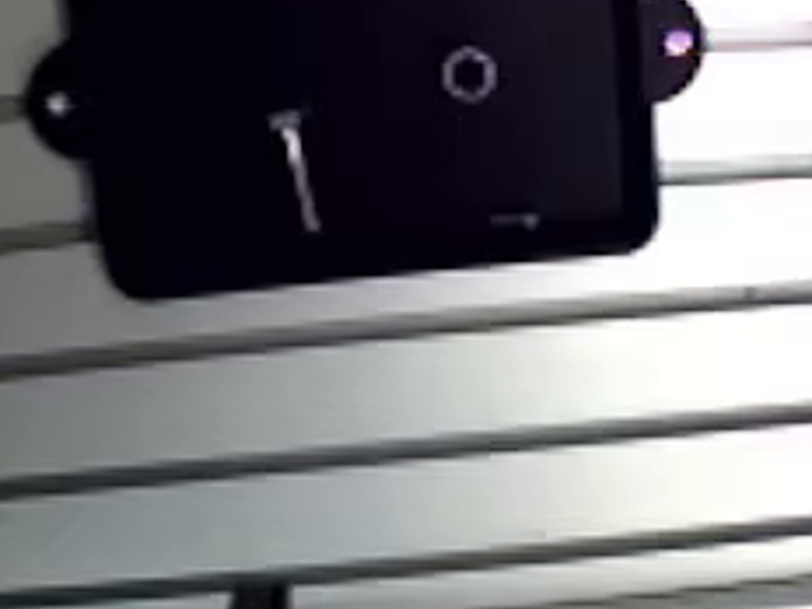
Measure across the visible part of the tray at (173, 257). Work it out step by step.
Physical size ≈ 24.1 cm
Opposite edges: (26, 101), (698, 32)
Apparent size = √((698 - 26)² + (101 - 32)²) = 676 px
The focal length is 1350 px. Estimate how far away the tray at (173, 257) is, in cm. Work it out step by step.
Distance = focal length × physical size / apparent size = 1350 × 24.1 / 676 = 48.1 cm
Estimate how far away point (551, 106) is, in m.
0.468
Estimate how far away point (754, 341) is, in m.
0.506
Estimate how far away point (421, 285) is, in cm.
49.7
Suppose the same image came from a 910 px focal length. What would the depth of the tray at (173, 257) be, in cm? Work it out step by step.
Distance = focal length × physical size / apparent size = 910 × 24.1 / 676 = 32.4 cm
